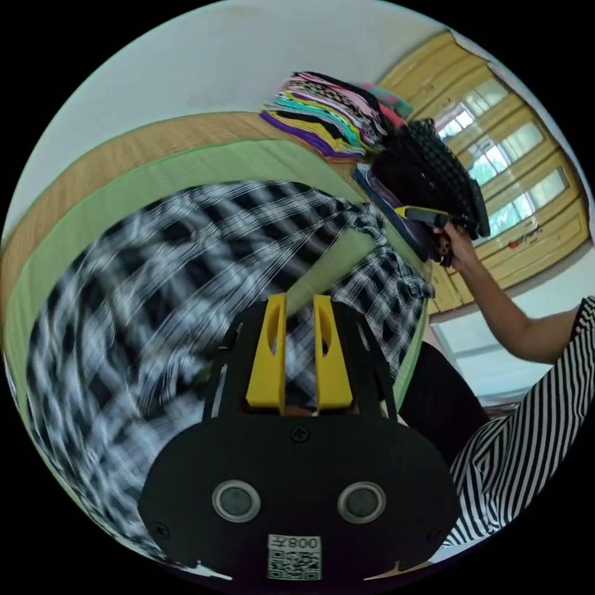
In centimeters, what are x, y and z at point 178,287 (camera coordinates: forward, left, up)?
(18.1, 14.8, 1.8)

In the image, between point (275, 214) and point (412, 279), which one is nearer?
point (275, 214)

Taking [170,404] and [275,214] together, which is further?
[275,214]

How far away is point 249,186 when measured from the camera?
0.279 meters

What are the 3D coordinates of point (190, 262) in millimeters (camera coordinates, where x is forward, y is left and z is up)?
(196, 142, 51)

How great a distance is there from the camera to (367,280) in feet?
1.043

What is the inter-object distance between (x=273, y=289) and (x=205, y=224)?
0.468ft

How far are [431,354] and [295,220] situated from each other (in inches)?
16.47

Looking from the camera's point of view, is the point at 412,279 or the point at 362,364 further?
the point at 412,279

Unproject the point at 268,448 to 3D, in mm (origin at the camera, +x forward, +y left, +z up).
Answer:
(43, 10, -45)

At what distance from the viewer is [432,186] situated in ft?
1.149

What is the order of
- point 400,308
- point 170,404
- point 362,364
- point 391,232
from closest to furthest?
1. point 362,364
2. point 170,404
3. point 400,308
4. point 391,232

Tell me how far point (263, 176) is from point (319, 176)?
0.172 m

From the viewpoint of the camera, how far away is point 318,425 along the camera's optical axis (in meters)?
0.049

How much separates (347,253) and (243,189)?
22.9cm

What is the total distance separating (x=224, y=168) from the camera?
26.9 centimetres

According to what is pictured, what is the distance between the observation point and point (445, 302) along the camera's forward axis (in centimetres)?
130.1

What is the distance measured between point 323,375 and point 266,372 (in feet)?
0.080

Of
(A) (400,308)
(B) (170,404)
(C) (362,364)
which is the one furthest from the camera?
(A) (400,308)

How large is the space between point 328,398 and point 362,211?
46.5cm

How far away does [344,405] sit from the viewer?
0.062 meters

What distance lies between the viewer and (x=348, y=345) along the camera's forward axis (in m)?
0.084

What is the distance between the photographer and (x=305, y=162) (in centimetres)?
39.9
